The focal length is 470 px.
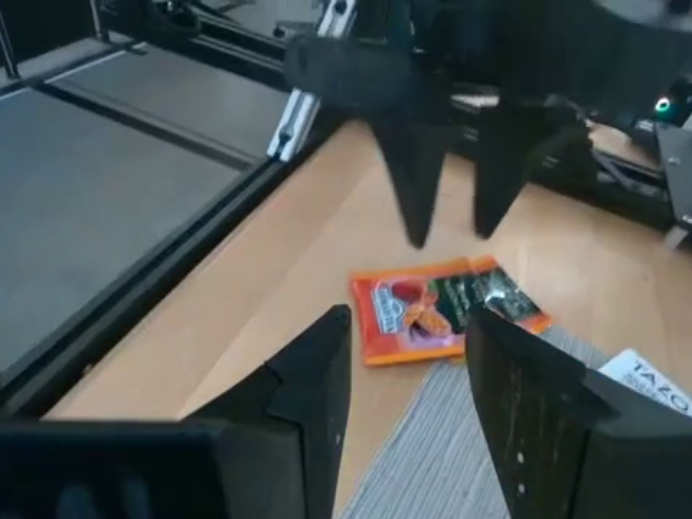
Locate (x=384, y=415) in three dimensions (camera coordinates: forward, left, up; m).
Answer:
(0.229, -0.019, -0.077)

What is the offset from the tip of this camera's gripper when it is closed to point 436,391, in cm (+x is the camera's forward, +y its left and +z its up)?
(13.6, -3.4, -5.1)

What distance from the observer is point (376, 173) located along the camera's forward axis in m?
0.395

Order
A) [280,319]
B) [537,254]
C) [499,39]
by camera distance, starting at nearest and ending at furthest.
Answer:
[499,39] < [280,319] < [537,254]

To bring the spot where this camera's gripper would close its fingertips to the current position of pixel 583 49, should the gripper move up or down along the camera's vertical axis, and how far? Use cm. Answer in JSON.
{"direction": "up", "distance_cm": 9.3}

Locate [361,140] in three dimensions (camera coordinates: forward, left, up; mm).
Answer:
(433, -14, 110)

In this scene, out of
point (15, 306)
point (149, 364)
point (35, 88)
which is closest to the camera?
point (149, 364)

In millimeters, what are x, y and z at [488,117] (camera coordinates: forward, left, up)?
(243, -75, 74)

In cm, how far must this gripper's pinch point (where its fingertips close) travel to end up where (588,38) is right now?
13.0

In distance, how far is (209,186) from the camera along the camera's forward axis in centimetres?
165.3

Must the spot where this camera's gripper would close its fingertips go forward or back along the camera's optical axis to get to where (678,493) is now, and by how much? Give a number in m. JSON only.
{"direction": "back", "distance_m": 0.064}

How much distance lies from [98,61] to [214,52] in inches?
83.54

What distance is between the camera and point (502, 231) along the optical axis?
14.23 inches

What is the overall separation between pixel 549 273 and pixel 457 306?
0.324ft

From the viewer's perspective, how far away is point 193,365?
0.761ft

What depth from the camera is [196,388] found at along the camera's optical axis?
22.3cm

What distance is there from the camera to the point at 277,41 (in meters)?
0.492

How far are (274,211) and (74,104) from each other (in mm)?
2000

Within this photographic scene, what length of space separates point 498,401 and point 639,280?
0.328 meters

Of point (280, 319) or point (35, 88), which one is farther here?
point (35, 88)

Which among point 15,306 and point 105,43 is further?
point 105,43

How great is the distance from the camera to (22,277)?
1248mm

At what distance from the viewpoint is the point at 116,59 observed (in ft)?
7.332

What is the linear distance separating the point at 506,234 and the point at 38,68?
235.5 cm

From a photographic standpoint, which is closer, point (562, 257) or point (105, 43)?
point (562, 257)

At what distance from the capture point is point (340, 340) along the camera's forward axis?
87 mm

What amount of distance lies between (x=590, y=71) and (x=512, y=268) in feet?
0.608
